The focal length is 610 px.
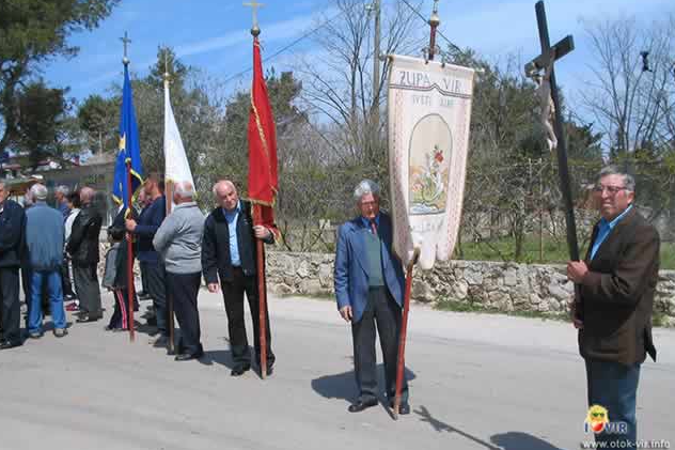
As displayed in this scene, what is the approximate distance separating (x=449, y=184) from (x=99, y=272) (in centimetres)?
1310

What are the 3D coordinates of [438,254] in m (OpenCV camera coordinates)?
(0.80, 0.24, 4.86)

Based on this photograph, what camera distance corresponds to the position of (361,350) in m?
5.12

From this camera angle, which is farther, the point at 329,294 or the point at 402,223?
the point at 329,294

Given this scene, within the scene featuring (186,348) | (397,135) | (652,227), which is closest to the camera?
(652,227)

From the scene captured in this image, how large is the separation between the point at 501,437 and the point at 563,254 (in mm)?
5394

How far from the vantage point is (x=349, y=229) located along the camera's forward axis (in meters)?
5.13

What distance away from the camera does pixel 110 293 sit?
12417mm

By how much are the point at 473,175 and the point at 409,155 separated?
5768 millimetres

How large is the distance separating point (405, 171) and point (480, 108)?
1908 centimetres

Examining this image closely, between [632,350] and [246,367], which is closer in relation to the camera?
[632,350]

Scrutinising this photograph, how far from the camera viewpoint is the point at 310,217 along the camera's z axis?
40.4ft

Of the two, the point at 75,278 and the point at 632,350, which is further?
the point at 75,278

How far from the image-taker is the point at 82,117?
144 feet

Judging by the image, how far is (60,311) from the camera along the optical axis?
27.3 ft

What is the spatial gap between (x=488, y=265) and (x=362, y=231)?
478 cm

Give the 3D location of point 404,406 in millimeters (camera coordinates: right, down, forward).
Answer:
(555, 1509, 5069)

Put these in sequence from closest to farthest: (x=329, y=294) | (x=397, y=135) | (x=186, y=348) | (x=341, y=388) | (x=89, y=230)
(x=397, y=135) < (x=341, y=388) < (x=186, y=348) < (x=89, y=230) < (x=329, y=294)

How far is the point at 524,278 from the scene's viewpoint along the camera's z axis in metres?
8.98

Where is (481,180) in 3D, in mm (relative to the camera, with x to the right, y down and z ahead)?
(2344, -732, 9997)

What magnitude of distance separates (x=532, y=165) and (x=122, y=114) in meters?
6.09

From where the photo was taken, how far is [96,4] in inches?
897

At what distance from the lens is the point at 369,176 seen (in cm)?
1118
